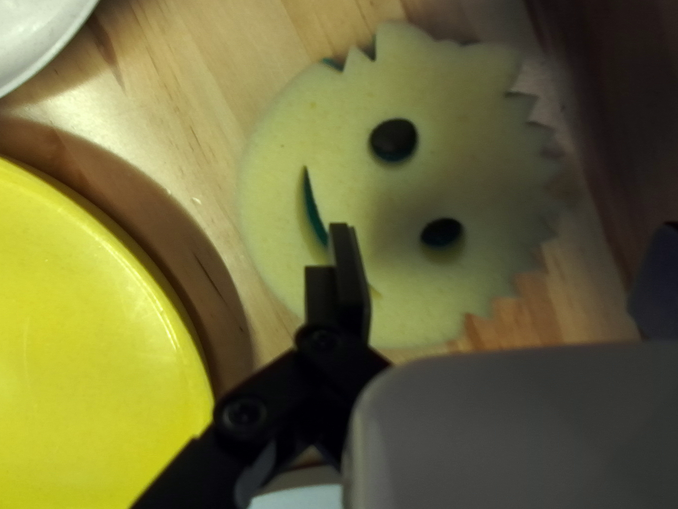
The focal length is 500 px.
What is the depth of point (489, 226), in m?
0.171
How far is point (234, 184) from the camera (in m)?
0.199
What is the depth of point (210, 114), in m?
0.190
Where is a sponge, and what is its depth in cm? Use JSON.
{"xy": [399, 180], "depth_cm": 17.0}
